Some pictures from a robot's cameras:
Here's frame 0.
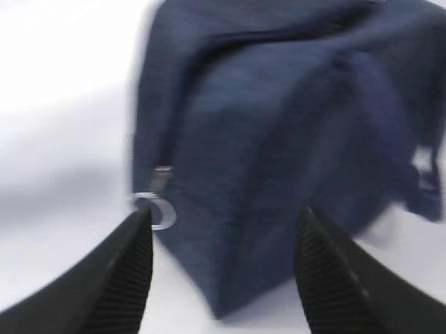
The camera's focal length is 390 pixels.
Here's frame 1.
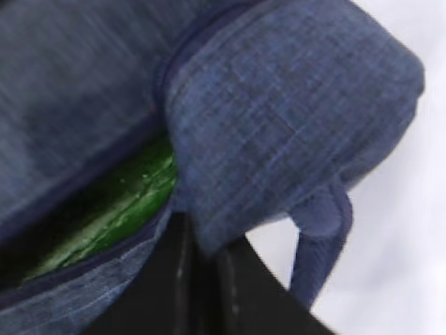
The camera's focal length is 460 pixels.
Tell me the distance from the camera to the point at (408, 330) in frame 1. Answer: 14.7 in
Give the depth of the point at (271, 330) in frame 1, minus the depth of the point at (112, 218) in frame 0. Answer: -9.8 in
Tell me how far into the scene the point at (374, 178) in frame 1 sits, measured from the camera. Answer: 14.6 in
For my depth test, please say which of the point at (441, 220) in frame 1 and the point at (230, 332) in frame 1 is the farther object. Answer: The point at (441, 220) in frame 1
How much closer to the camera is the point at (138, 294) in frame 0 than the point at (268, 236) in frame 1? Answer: 10.1 in
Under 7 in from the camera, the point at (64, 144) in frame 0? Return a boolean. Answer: False
